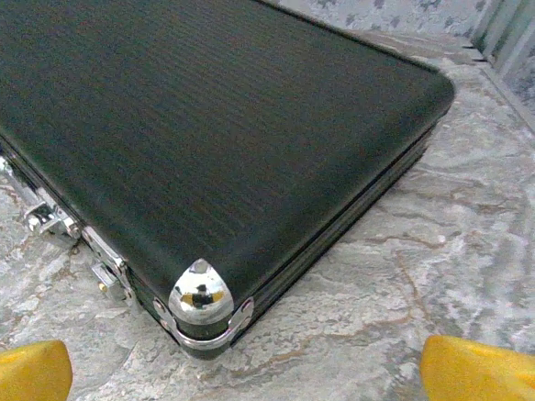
the black case at (x=185, y=119) horizontal offset from tool tip = Left: 3 centimetres.
the black case at (x=185, y=119) height off gripper centerline, wrist view = Up: 4 centimetres.
the black case at (x=185, y=119) forward offset from the jaw tips along the tool axis = 10 centimetres.
